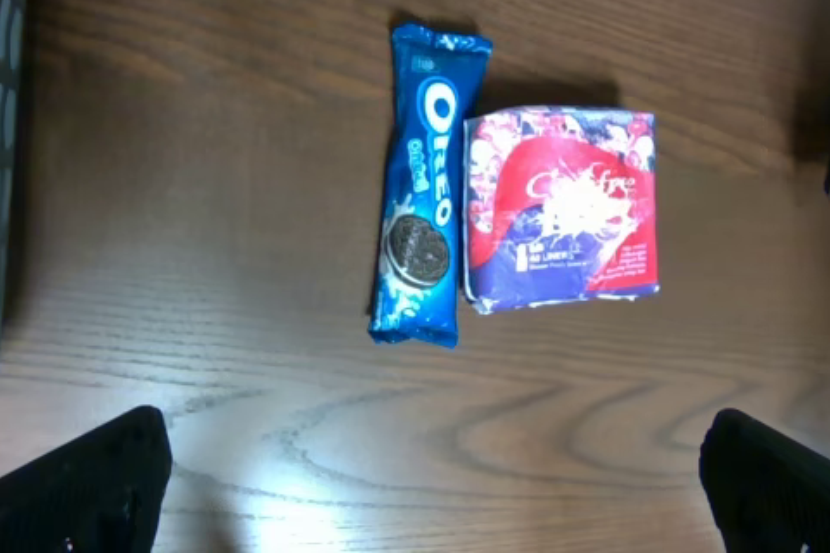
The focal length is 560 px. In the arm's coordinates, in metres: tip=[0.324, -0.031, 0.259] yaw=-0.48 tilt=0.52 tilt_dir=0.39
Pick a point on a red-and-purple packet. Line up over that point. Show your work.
Red-and-purple packet: pixel (559, 161)
Spot straight below the gripper: (280, 268)
Error right in the image ~ 0.157 m
Error up in the image ~ 0.066 m
Image right, in the arm's axes = (cos(yaw), sin(yaw)) = (cos(-0.48), sin(-0.48)) = (0.887, -0.462)
Image up, in the arm's axes = (-sin(yaw), cos(yaw)) = (0.462, 0.887)
Move = error right * image right + error up * image up = 0.157 * (0.887, -0.462) + 0.066 * (0.462, 0.887) = (0.170, -0.014) m
Target = tip + move = (0.324, -0.031) + (0.170, -0.014) = (0.494, -0.045) m
Distance to move = sqrt(0.170**2 + (-0.014)**2) = 0.171 m
Already lined up (within 0.02 m)? 0.171 >= 0.02, so no
